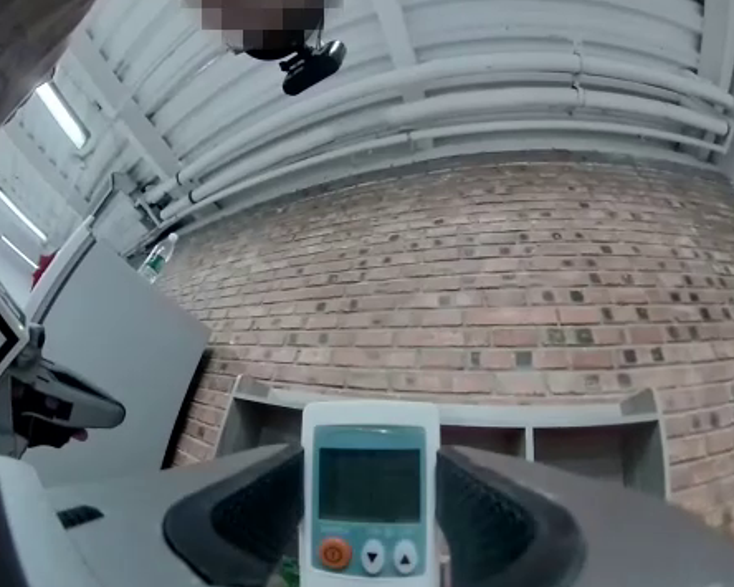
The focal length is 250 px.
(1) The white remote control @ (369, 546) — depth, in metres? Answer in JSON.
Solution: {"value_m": 0.076}
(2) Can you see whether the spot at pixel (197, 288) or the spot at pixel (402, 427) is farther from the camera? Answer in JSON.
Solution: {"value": "spot at pixel (197, 288)"}
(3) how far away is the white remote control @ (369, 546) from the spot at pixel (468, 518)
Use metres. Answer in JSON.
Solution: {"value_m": 0.046}
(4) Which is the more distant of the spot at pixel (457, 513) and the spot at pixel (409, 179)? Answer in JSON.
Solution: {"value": "spot at pixel (409, 179)"}
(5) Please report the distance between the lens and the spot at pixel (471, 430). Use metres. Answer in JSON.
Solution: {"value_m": 0.393}
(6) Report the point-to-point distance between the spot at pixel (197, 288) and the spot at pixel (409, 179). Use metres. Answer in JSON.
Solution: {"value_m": 1.258}
